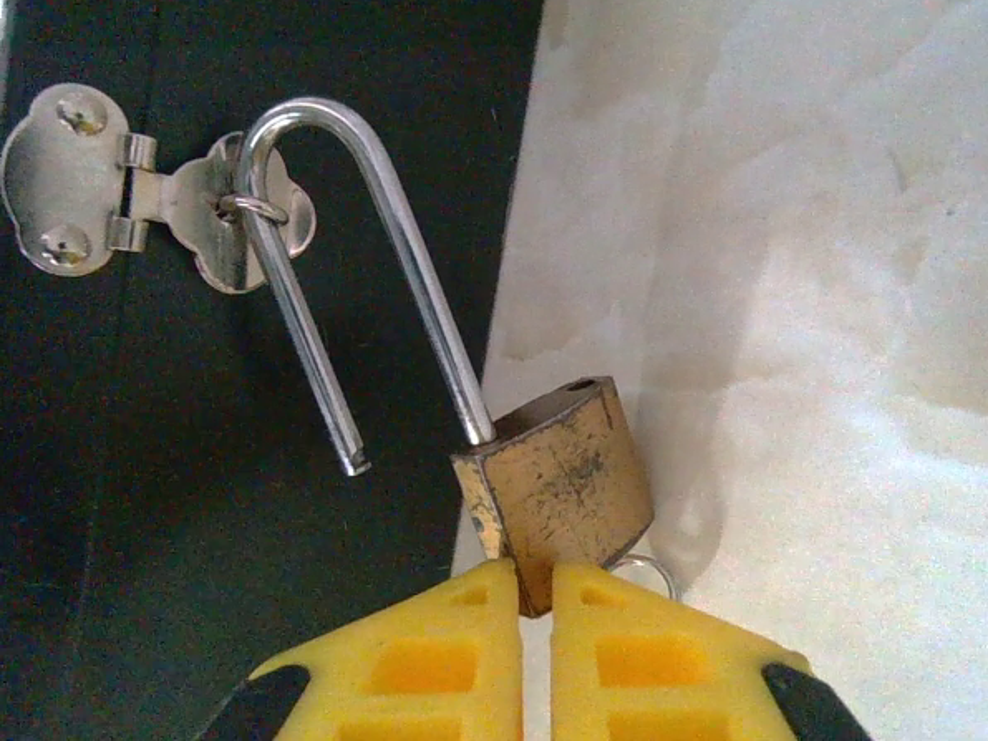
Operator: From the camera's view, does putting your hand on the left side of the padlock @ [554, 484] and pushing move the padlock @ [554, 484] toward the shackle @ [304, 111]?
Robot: no
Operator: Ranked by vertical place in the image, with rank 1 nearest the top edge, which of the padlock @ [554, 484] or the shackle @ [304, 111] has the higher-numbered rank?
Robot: the padlock
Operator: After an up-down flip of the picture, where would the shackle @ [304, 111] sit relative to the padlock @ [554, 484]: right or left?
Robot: left
